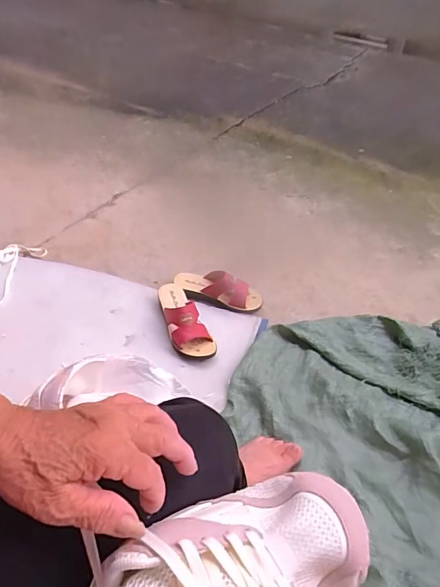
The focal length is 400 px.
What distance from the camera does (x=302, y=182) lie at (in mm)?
1582

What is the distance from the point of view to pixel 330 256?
3.969 feet

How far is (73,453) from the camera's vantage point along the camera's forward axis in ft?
0.78

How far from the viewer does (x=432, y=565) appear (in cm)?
64.1

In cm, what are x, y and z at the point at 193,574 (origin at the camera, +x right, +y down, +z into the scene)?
(-1.6, 17.2, 24.7)

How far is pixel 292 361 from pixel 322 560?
637mm

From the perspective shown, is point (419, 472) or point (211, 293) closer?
point (419, 472)

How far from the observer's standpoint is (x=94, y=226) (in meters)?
1.25

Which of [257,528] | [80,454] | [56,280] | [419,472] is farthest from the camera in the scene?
[56,280]

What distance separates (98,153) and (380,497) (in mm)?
1455

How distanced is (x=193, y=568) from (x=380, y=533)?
0.55m

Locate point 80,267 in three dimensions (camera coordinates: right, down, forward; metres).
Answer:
(-0.374, -0.070, 1.078)

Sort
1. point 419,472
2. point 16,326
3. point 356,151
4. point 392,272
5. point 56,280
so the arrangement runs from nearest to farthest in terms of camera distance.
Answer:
1. point 419,472
2. point 16,326
3. point 56,280
4. point 392,272
5. point 356,151

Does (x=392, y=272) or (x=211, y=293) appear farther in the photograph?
(x=392, y=272)

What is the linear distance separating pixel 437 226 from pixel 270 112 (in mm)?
1200

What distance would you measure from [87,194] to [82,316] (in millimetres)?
568

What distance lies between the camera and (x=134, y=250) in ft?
3.83

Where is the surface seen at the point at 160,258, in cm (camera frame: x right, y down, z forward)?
(-16.8, -9.9, 113.5)

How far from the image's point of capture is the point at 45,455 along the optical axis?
23.4 cm

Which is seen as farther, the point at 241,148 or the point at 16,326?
the point at 241,148

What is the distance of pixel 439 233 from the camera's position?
1.34 meters

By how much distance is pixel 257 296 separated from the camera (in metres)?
1.04

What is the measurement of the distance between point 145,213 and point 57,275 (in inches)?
15.34
